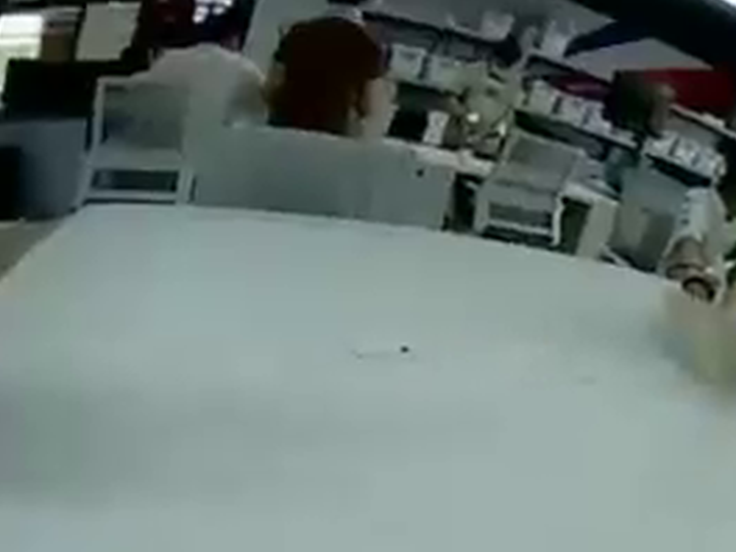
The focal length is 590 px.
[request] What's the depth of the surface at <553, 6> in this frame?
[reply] Looks like 4.878 metres.
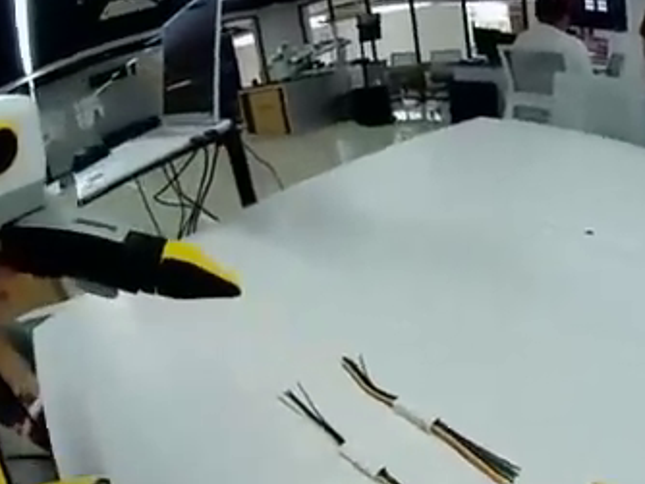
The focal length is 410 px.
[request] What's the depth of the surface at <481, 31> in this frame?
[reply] Looks like 3.958 metres.
